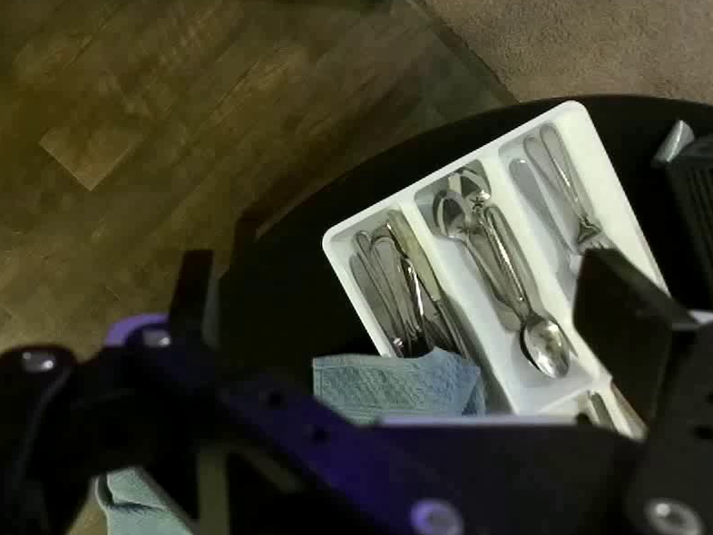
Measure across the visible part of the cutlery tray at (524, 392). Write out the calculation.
Physical size: about 26.4 cm
Opposite edges: (447, 165), (575, 412)
Size in pixels = sqrt((575 - 447)^2 + (412 - 165)^2) = 278 px
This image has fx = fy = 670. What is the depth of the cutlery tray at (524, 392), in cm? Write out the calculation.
Distance from the camera = focal length * physical size / size in pixels = 670 * 26.4 / 278 = 63.6 cm
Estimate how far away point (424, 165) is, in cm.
65.0
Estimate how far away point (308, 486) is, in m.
0.078
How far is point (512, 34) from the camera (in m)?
1.289
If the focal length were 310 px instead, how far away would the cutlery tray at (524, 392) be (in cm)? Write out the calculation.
Distance from the camera = focal length * physical size / size in pixels = 310 * 26.4 / 278 = 29.4 cm
